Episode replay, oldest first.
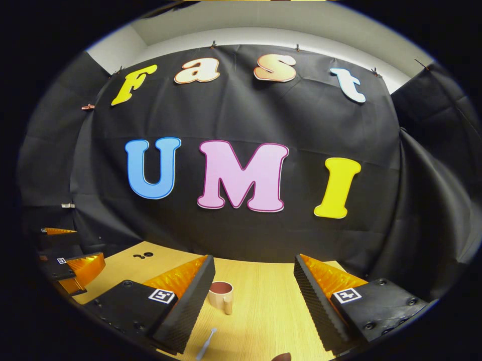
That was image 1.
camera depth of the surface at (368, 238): 23.3 inches.
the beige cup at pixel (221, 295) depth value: 13.2 inches.
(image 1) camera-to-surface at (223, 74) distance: 24.1 inches.
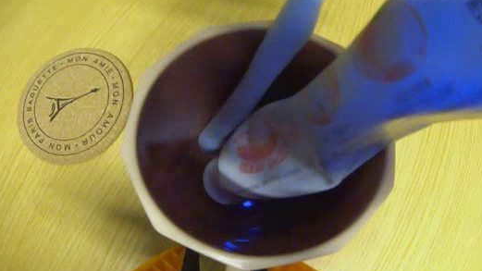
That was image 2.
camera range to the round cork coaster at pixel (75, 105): 7.1 inches.
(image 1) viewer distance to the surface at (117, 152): 26.1 inches.
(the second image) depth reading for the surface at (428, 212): 6.7 inches.
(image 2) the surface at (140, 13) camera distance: 8.1 inches.
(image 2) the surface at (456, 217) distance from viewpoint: 6.6 inches.
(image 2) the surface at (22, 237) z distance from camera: 5.9 inches.
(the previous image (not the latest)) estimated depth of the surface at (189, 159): 25.9 inches.
